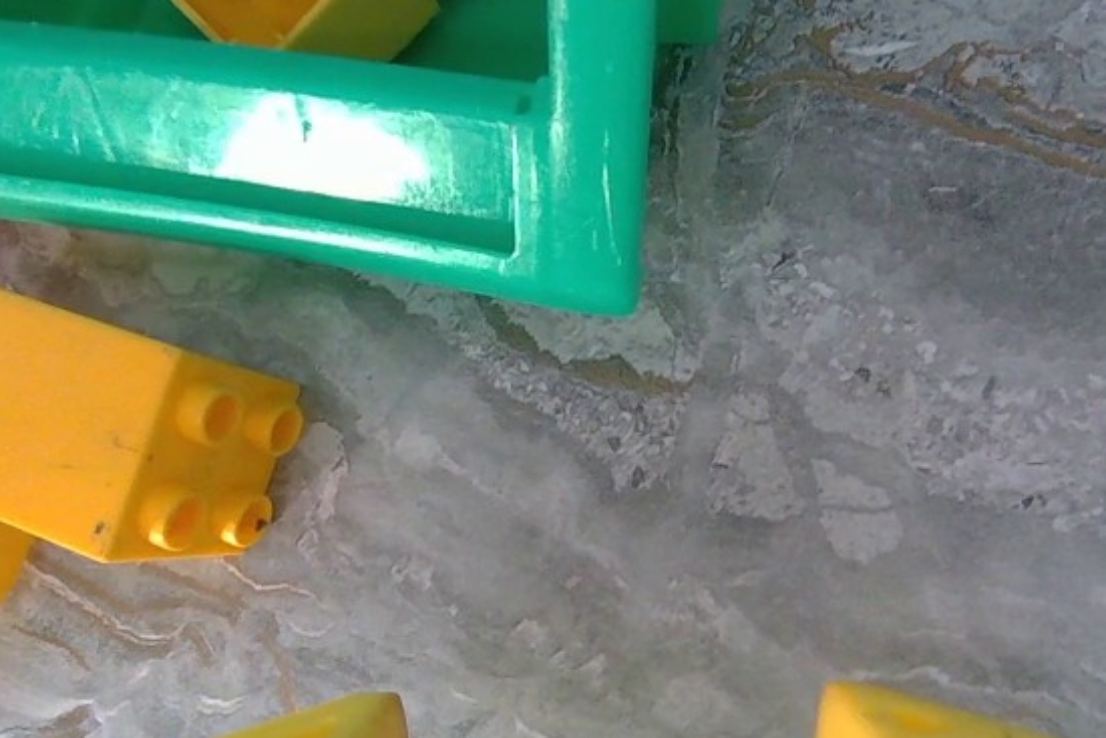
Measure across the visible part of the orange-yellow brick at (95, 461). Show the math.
True size ≈ 3.1 cm
Edges: (68, 548), (136, 336)
Size in the image = √((136 − 68)² + (548 − 336)²) = 223 px
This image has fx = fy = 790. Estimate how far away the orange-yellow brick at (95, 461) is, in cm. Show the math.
Depth = focal length × true size / size in the image = 790 × 3.1 / 223 = 11.0 cm
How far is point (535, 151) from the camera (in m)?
0.089
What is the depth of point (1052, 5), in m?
0.123
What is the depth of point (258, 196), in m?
0.105
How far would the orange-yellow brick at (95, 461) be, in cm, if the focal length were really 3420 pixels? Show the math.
Depth = focal length × true size / size in the image = 3420 × 3.1 / 223 = 47.5 cm
